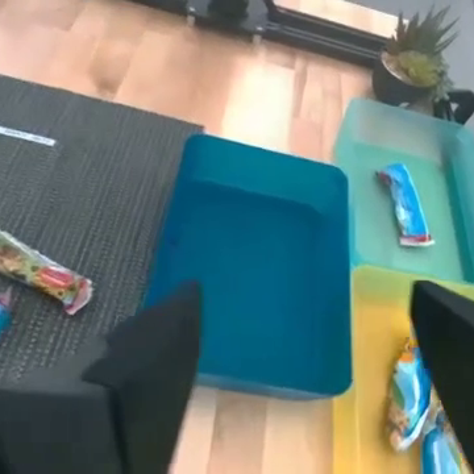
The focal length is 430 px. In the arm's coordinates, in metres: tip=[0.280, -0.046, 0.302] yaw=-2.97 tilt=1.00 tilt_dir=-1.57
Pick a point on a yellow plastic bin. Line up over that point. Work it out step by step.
Yellow plastic bin: at (362, 456)
Going straight down, the gripper lands at: (177, 466)
Gap right in the image ≈ 0.169 m
Gap up in the image ≈ 0.014 m
Image right, in the arm's axes = (cos(yaw), sin(yaw)) = (cos(-2.97), sin(-2.97)) = (-0.985, -0.171)
Image up, in the arm's axes = (-sin(yaw), cos(yaw)) = (0.171, -0.985)
Move = gap right · image right + gap up · image up = 0.169 · (-0.985, -0.171) + 0.014 · (0.171, -0.985) = (-0.164, -0.043) m
Goal = tip + move = (0.280, -0.046) + (-0.164, -0.043) = (0.116, -0.089) m
Distance to move = √((-0.164)² + (-0.043)²) = 0.170 m
Lined up to begin with (within 0.02 m)? 0.170 ≥ 0.02, so no
